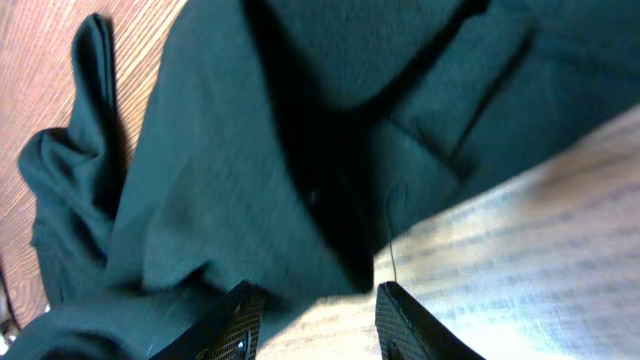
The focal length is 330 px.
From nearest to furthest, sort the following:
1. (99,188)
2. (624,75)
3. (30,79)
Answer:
(624,75)
(99,188)
(30,79)

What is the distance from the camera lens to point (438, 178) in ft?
0.395

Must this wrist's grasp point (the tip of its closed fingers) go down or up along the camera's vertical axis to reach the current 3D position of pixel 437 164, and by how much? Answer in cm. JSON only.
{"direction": "up", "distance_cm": 4.0}

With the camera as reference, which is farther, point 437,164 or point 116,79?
point 116,79

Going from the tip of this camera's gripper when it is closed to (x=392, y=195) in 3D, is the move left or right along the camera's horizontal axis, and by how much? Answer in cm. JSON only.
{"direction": "right", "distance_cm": 3.0}

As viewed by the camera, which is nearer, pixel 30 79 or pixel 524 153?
pixel 524 153

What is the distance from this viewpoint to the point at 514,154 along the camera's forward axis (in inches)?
4.46

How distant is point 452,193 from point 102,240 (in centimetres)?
25.3

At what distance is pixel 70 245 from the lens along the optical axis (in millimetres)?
258

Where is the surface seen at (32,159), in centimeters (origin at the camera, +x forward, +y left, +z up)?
(25.7, 22.8, 1.5)

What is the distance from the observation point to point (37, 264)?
37.1cm

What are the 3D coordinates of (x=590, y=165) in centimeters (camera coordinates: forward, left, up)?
(10.6, -9.0, 0.4)

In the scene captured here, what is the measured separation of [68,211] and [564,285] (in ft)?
1.042

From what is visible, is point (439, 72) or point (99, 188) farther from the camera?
point (99, 188)

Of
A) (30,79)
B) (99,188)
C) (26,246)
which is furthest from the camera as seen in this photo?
(26,246)

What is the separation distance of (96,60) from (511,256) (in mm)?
291

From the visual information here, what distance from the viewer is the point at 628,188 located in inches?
4.02

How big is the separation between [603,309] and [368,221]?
85mm

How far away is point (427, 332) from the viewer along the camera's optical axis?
0.204ft

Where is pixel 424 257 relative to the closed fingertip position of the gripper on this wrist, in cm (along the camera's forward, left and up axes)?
(4.4, -4.6, 0.1)

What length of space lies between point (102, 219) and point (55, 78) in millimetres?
148

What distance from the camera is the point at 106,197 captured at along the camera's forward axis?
0.239 meters

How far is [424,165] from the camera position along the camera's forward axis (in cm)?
12.1

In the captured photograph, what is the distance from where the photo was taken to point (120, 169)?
0.822ft

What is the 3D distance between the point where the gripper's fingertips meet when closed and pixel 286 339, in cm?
11.1

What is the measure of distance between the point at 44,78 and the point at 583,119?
1.295ft

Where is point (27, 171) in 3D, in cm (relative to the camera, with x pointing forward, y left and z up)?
(26.0, 23.5, 0.6)
